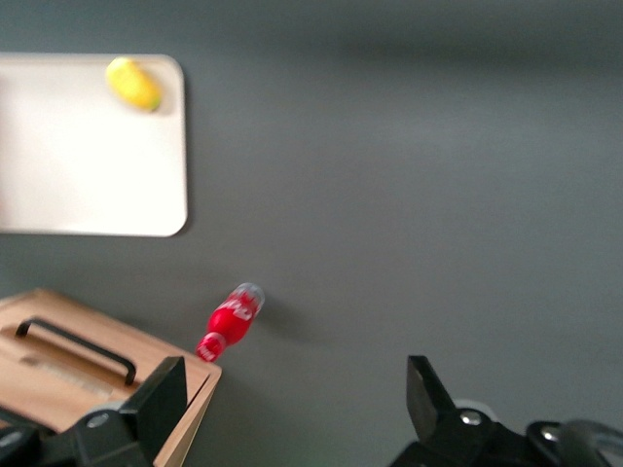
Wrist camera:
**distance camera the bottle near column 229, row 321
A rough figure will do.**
Depth: 49 centimeters.

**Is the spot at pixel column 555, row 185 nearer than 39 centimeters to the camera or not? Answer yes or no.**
no

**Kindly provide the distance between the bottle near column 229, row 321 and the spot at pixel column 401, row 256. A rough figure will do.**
It's about 28 centimeters.

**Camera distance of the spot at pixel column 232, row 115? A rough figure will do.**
Its depth is about 57 centimeters.

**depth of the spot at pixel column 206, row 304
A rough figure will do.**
Around 62 centimeters.

